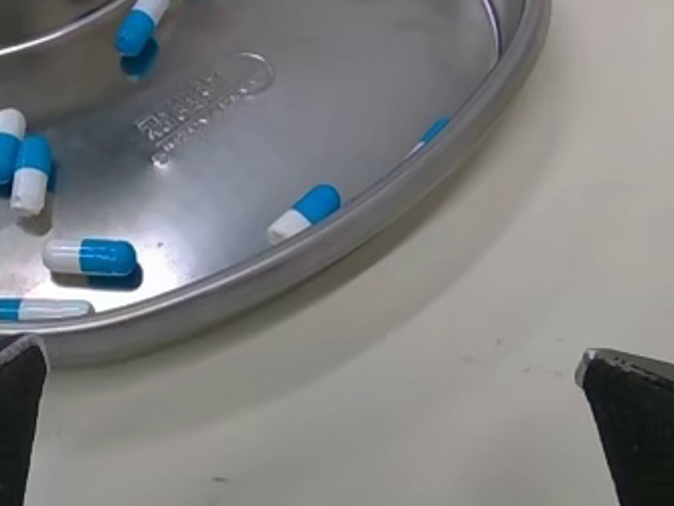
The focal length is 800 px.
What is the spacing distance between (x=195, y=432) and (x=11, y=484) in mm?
59

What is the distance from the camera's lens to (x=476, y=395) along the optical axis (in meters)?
0.148

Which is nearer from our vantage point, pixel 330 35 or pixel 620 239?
pixel 620 239

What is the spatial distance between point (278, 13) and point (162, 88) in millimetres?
37

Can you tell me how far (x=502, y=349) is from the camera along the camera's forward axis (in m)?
0.154

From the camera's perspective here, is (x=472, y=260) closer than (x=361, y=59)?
Yes

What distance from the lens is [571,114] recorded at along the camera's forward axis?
0.189 metres

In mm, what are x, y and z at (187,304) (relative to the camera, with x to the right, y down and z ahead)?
(-26, 9, 134)

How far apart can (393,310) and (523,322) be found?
0.025m

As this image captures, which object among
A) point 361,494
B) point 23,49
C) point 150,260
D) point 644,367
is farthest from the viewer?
point 23,49

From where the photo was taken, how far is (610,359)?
101 millimetres

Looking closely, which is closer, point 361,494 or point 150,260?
point 361,494

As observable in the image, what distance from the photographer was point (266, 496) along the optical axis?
135mm

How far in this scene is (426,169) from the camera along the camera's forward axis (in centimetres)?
15.3

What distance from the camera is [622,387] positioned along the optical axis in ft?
0.317

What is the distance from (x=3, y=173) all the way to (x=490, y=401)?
0.113 metres

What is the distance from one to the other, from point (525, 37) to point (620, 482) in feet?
0.339

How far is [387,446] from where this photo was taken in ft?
0.465

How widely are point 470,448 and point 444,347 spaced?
0.021 meters

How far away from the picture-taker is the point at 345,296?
0.160m

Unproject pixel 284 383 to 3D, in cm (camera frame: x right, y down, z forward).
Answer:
(-1.0, 2.5, 14.8)

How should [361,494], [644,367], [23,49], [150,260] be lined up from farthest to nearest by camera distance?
[23,49] → [150,260] → [361,494] → [644,367]

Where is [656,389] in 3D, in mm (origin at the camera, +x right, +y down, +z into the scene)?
(35, 15, 89)
